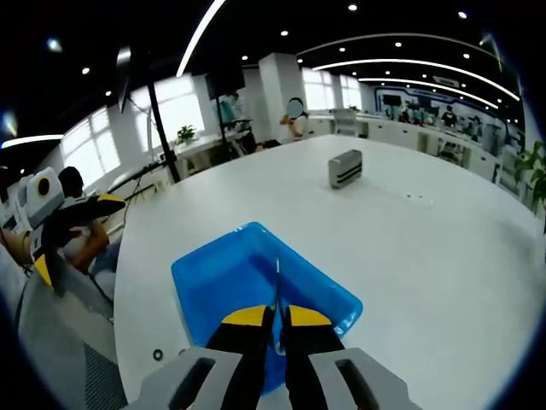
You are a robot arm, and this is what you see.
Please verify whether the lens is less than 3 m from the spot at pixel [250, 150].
yep

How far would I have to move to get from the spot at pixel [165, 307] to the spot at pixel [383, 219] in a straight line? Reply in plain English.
Straight-line distance, the spot at pixel [165, 307] to the spot at pixel [383, 219]: 0.36 m.

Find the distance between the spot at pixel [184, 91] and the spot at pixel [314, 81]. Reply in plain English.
Taking depth into account, the spot at pixel [184, 91] and the spot at pixel [314, 81] are 3.72 m apart.

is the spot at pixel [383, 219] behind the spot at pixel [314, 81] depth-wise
nope

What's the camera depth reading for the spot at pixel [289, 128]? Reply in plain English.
The camera sees the spot at pixel [289, 128] at a depth of 2.10 m.

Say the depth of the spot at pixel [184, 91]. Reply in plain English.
The depth of the spot at pixel [184, 91] is 3.02 m.

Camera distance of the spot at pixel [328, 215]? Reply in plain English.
From the viewpoint of this photo, the spot at pixel [328, 215] is 0.31 m away.

